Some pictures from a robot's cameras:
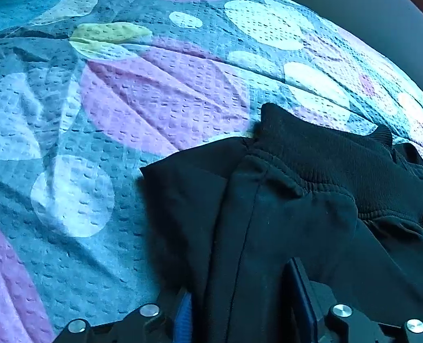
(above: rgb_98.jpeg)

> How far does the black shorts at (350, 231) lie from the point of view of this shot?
122 mm
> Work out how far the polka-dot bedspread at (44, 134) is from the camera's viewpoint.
119 mm
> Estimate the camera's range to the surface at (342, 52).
324 mm
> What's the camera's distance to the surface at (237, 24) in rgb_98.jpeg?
252 mm
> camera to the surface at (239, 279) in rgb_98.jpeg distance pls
95 mm
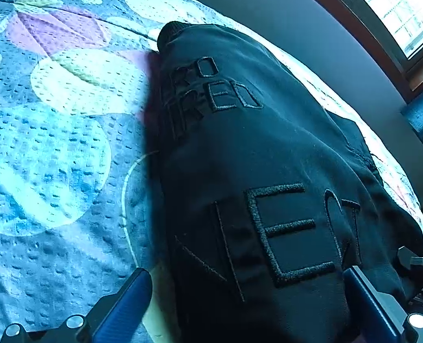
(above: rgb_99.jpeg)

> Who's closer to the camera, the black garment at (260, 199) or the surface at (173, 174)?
the black garment at (260, 199)
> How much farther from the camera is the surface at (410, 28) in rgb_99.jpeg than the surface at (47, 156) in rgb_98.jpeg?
697 mm
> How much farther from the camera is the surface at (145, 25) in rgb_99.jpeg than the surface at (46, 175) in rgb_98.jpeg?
175 mm
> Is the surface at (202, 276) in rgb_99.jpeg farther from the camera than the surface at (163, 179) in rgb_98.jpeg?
no
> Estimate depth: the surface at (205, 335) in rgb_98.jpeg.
81 mm
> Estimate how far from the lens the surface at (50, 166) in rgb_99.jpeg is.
115 mm
